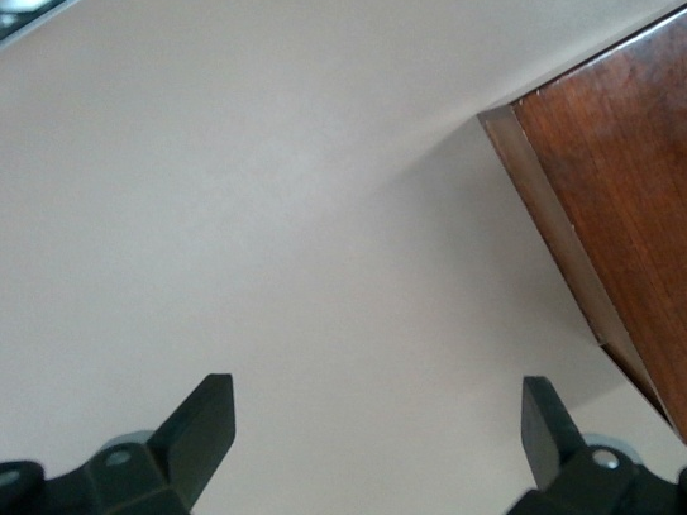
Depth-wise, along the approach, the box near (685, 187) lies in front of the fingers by 0.238m.
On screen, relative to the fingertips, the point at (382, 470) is lower.
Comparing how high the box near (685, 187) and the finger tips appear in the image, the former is higher.
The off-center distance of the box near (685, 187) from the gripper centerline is 0.234m to the right.
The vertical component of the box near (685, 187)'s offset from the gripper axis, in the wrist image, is 0.065m up.
